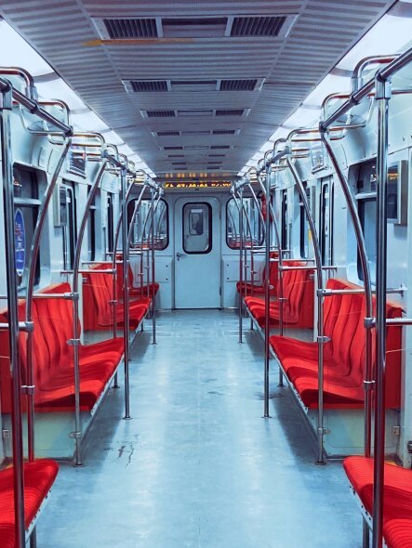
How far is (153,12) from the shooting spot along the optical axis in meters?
4.07

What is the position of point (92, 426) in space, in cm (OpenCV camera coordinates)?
(-91, 123, 760)

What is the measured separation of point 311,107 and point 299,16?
3.67 m

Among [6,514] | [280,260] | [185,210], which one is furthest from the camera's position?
[185,210]

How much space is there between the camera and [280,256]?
9.27 meters

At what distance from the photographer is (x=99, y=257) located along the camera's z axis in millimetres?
13573

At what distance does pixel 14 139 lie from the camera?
746 centimetres

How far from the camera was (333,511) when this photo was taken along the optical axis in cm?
520

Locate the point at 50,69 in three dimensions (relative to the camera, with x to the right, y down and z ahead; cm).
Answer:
(-89, -117, 563)

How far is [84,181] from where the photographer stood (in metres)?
11.7

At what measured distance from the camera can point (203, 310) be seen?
19.4 meters

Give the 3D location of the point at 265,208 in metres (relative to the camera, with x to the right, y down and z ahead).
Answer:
(0.57, -0.61, 9.33)

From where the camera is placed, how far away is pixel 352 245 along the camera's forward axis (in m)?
10.1

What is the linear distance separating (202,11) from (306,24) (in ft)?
1.76

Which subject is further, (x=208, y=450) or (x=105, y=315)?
(x=105, y=315)

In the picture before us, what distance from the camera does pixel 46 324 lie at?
26.3ft

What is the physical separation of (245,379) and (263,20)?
6028 mm

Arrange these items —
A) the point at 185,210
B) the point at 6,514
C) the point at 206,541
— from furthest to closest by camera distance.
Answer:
the point at 185,210
the point at 206,541
the point at 6,514

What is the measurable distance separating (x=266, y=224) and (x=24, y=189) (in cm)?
216

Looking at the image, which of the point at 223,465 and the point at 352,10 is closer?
the point at 352,10

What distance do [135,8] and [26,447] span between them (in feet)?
11.8

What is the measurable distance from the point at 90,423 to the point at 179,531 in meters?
2.36

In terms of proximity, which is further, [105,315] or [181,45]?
[105,315]
